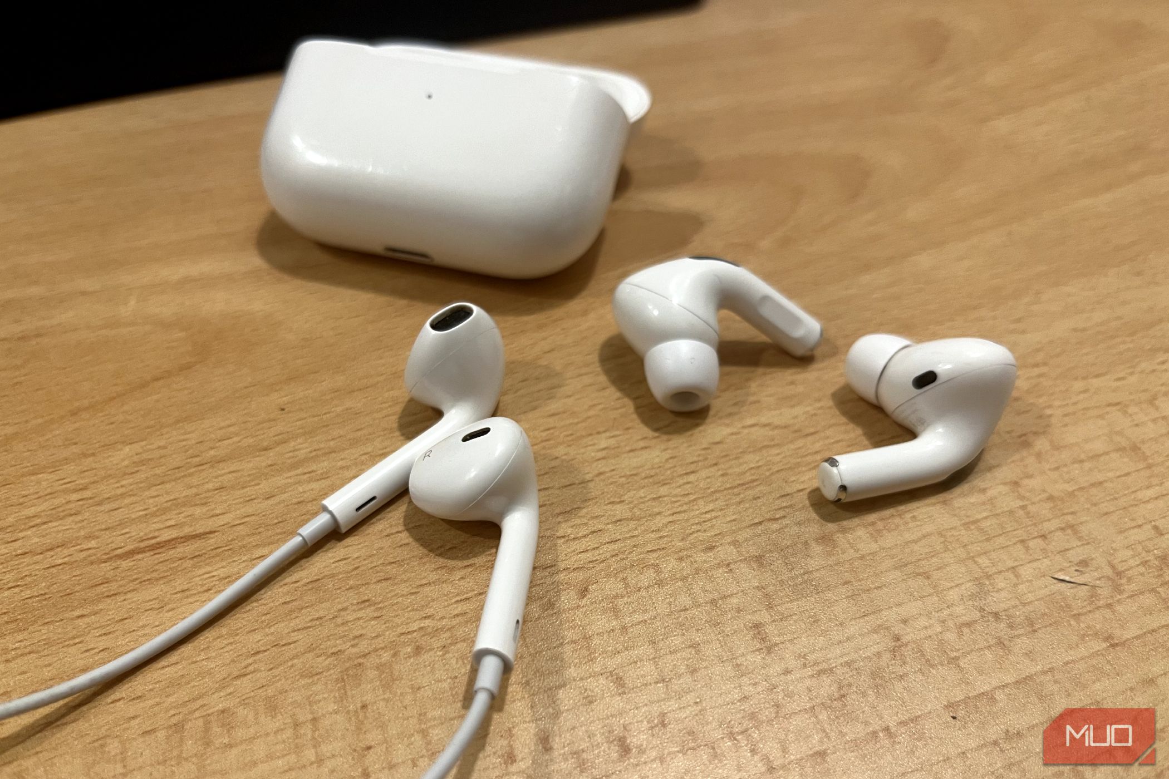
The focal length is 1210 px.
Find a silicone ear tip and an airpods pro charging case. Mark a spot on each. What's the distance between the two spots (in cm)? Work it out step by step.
Silicone ear tip: pixel (683, 374), depth ≈ 18.4 cm
Airpods pro charging case: pixel (447, 156), depth ≈ 19.9 cm
Difference in the image plane ≈ 5.2 cm
Depth difference = 19.9 − 18.4 = 1.5 cm
Distance = √(difference in the image plane² + depth difference²) = √(5.2² + 1.5²) = 5.4 cm
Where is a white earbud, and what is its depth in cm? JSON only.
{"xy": [492, 497], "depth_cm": 16.8}
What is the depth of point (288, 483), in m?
0.181
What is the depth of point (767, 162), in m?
0.236
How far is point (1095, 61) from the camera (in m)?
0.259
